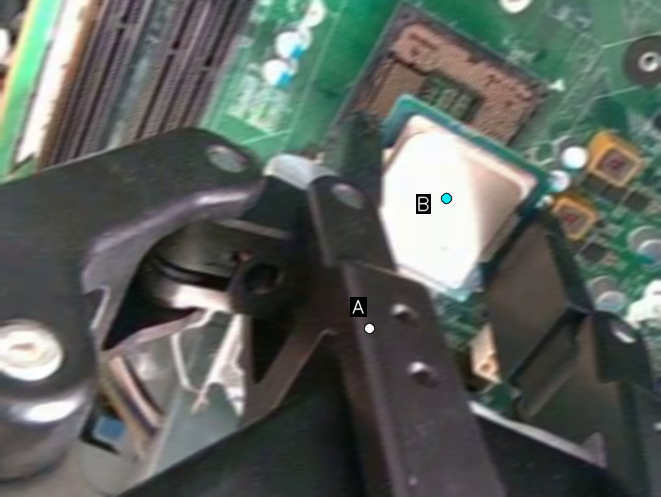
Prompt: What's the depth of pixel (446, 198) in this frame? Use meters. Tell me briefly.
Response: Depth: 0.148 m.

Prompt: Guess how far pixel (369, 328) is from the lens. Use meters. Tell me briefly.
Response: 0.082 m, roughly.

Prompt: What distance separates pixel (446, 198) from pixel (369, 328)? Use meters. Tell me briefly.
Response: Roughly 0.072 m in a straight line.

